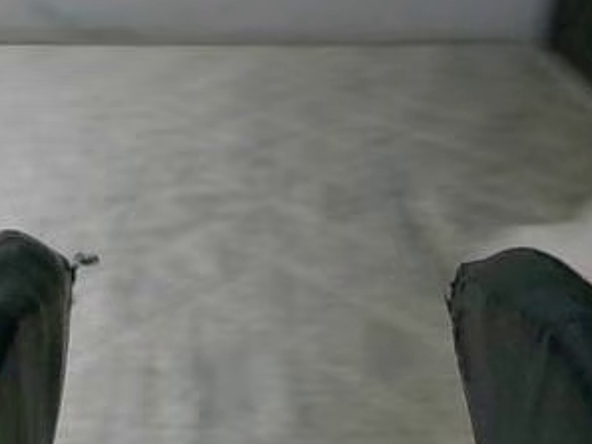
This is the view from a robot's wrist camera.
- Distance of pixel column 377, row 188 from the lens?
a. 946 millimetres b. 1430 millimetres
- a.
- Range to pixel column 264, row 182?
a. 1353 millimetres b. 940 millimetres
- b.
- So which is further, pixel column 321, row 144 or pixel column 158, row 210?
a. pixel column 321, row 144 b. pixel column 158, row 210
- a.
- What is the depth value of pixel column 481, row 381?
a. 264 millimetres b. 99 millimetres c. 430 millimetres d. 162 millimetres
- b.
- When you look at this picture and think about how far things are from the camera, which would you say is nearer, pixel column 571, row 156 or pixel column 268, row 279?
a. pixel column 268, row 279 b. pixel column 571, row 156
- a.
